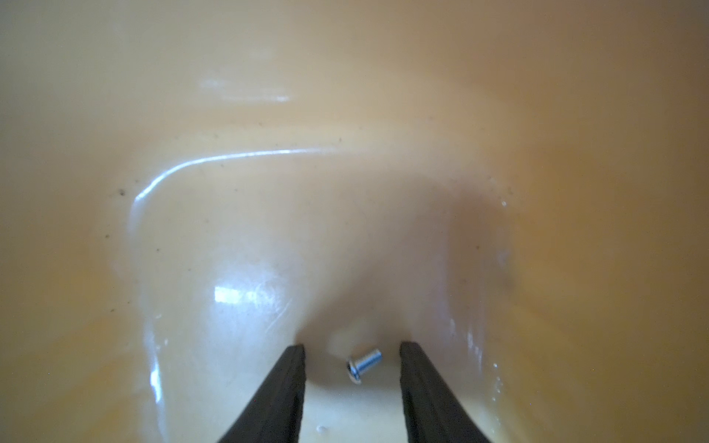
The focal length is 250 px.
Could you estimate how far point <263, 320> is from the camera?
9.8 cm.
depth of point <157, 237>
9.3 cm.
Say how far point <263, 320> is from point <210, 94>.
7.9 cm.
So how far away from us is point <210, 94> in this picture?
8.5 cm.
